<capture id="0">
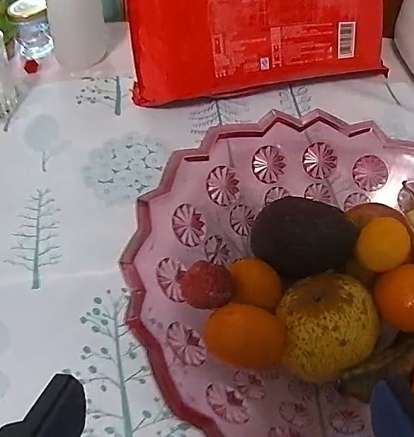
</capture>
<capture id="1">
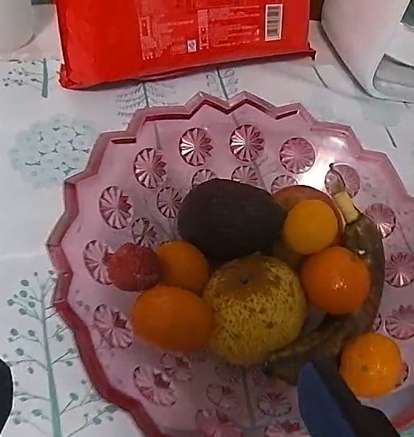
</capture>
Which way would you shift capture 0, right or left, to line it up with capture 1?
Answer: left
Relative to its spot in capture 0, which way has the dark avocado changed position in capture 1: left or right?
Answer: left
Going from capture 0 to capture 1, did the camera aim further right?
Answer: yes
